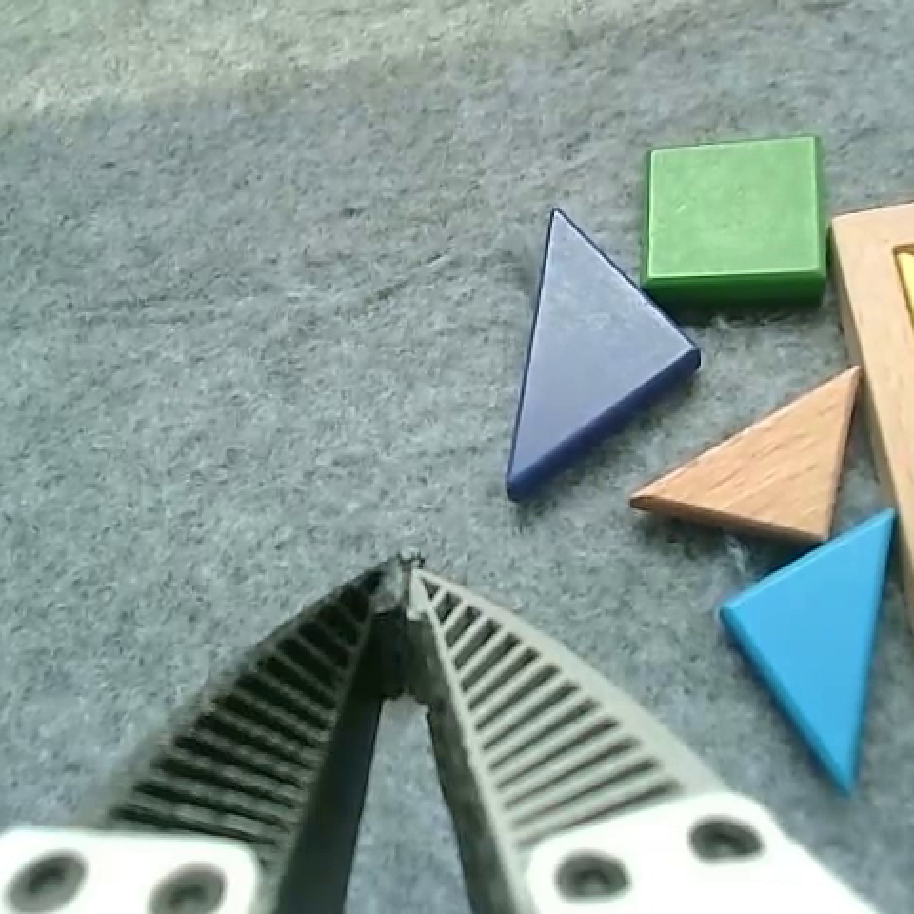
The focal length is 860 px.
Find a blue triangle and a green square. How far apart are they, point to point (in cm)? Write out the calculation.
Blue triangle: pixel (604, 353), depth ≈ 16.8 cm
Green square: pixel (735, 218), depth ≈ 17.1 cm
Offset in the image plane ≈ 3.8 cm
Depth offset = 17.1 − 16.8 = 0.3 cm
Distance = √(offset in the image plane² + depth offset²) = √(3.8² + 0.3²) = 3.8 cm
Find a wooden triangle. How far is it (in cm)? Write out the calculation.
Pixel: (770, 480)
Opposite edges: (742, 432), (805, 541)
Size in pixels = √((805 − 742)² + (541 − 432)²) = 126 px
Actual size ≈ 2.2 cm
Depth = focal length × actual size ÷ size in pixels = 860 × 2.2 ÷ 126 = 15.0 cm
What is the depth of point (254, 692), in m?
0.100
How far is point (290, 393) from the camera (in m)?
0.195
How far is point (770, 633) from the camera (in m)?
0.143
